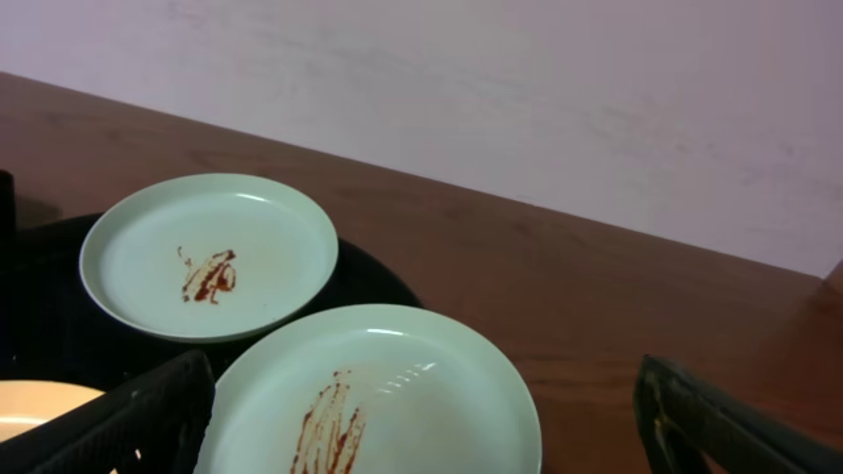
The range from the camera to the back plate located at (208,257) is 35.4 cm.
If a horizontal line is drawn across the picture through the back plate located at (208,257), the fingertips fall below it.
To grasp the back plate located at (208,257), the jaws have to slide left.
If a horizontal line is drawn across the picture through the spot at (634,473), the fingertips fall above it.
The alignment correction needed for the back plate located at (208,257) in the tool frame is 17.6 cm left and 9.3 cm down.
